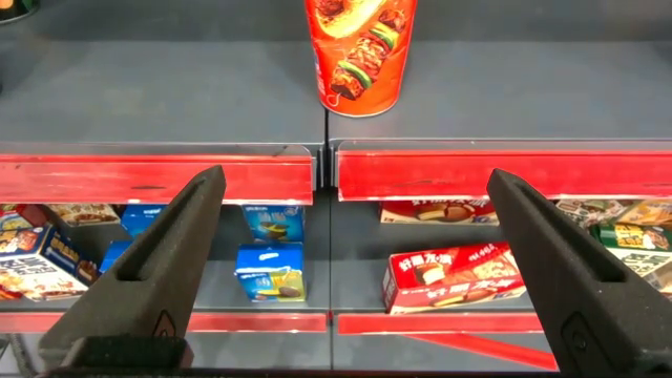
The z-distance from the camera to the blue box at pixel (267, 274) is 18.7 in.
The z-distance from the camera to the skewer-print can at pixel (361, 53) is 9.6 in.
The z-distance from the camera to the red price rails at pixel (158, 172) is 10.4 in.
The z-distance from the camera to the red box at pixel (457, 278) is 19.3 in.
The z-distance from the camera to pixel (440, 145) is 10.5 in.
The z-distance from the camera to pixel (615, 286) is 2.9 in.
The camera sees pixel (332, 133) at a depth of 10.9 in.
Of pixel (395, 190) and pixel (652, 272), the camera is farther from pixel (652, 272).
